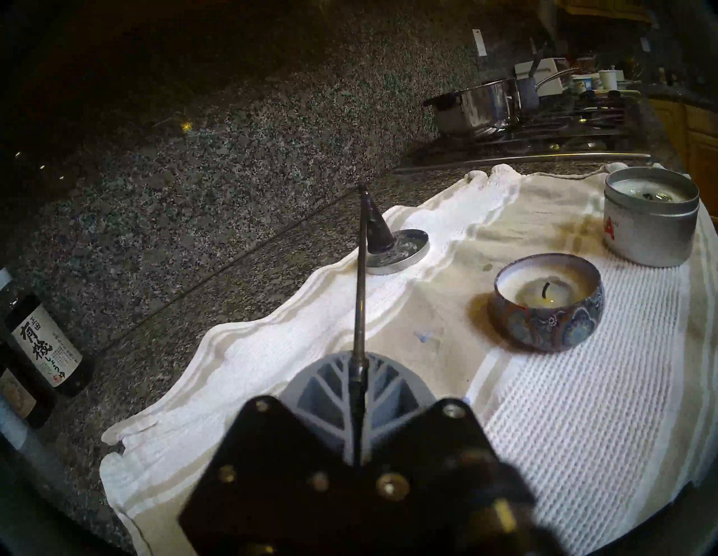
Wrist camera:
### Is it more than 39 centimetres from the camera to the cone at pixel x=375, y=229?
no

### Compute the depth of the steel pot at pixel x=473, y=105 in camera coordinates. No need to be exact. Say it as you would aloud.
fifty-three centimetres

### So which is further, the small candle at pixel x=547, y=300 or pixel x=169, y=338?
pixel x=169, y=338

